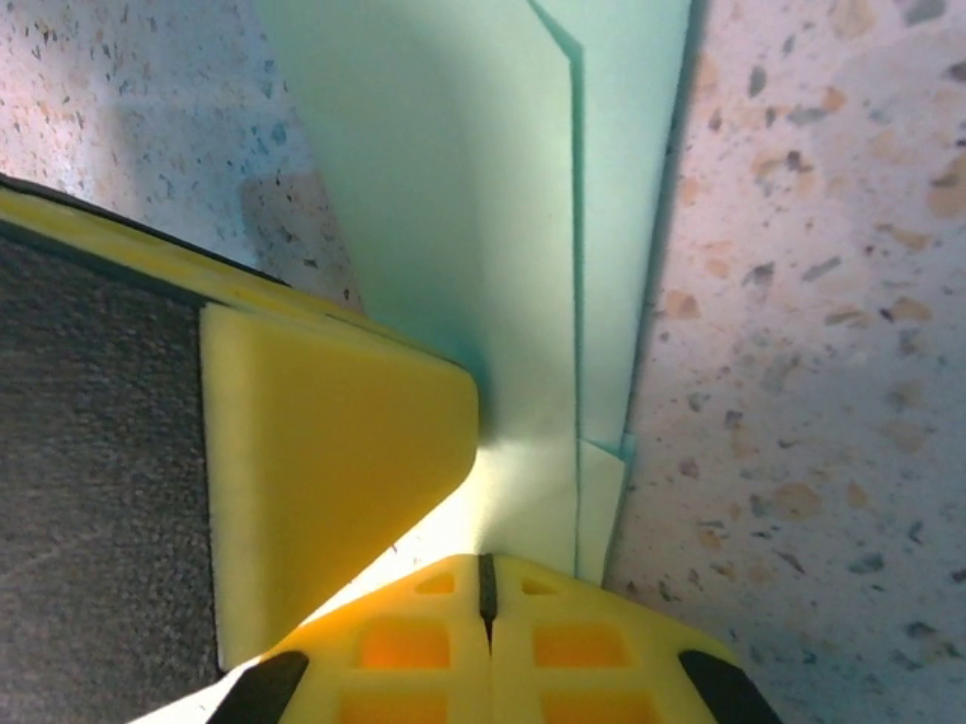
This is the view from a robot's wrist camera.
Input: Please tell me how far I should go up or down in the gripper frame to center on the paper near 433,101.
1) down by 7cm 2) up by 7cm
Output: 2
